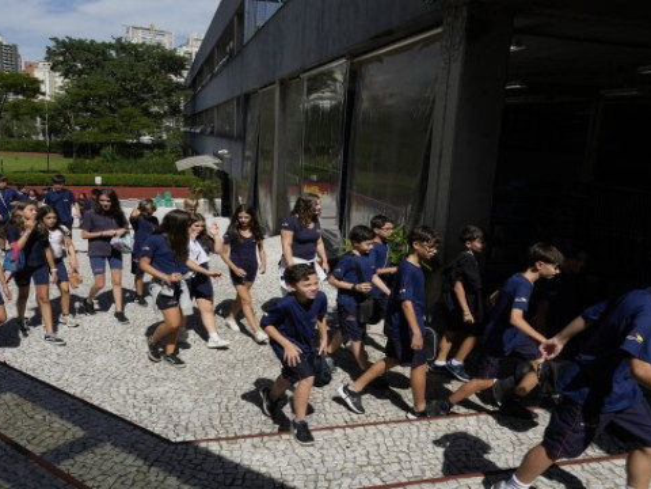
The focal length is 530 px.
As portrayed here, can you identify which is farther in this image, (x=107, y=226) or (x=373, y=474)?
(x=107, y=226)

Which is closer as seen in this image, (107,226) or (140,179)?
(107,226)

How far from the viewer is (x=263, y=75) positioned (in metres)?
17.7

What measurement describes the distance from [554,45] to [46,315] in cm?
899

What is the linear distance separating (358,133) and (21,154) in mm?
74883

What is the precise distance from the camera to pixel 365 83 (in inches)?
415

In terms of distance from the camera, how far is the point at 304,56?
42.5 feet

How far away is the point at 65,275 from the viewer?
23.8ft

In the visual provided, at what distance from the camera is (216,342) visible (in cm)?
655

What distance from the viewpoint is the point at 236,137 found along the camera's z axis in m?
24.8

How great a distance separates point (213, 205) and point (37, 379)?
2200 centimetres

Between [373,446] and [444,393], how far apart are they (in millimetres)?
1569

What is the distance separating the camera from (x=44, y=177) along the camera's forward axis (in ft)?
110

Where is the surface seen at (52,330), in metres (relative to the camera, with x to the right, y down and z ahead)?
(-3.38, 1.07, 6.65)

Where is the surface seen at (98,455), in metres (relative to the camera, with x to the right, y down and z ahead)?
(-1.64, 1.53, 3.89)

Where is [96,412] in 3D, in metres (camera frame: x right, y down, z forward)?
(-1.93, 1.42, 4.55)

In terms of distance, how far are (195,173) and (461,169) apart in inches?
1682

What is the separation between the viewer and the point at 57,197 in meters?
11.3

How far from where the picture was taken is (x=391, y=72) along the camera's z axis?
9413mm

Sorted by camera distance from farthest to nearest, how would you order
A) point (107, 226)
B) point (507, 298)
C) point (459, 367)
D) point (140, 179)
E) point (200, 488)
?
point (140, 179) > point (107, 226) > point (459, 367) > point (507, 298) > point (200, 488)

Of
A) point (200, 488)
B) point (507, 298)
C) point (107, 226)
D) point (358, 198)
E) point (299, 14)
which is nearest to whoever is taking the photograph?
point (200, 488)

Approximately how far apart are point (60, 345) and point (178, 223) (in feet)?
7.47

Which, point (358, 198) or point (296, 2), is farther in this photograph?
point (296, 2)
